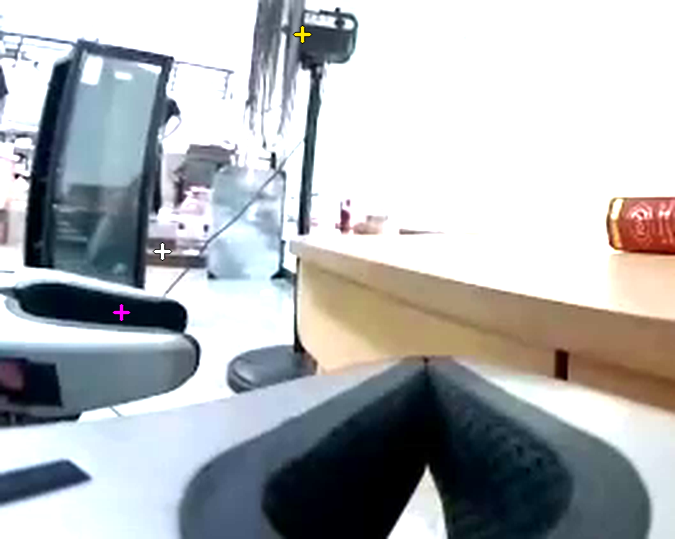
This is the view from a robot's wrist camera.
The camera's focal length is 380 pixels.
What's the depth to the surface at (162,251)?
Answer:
roughly 126.6 inches
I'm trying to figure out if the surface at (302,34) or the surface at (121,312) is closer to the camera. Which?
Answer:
the surface at (121,312)
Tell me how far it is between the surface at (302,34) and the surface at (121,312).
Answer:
roughly 40.7 inches
